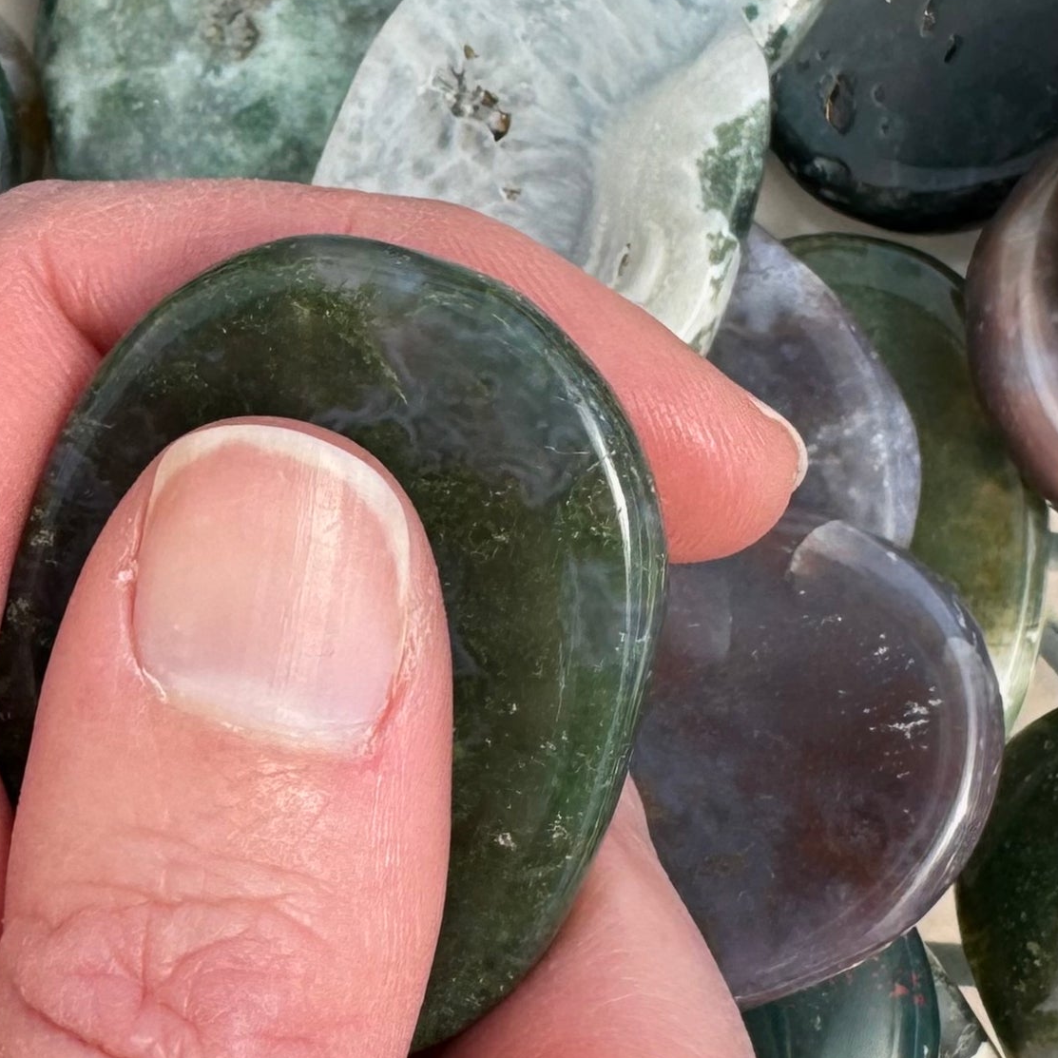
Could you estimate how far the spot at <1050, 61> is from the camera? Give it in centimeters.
21.5
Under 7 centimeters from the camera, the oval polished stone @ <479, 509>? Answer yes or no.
no
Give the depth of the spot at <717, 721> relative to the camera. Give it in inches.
7.4
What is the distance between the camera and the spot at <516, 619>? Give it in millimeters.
149
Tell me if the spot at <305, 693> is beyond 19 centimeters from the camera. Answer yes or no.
no
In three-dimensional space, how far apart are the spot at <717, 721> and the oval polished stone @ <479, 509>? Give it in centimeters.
4.7
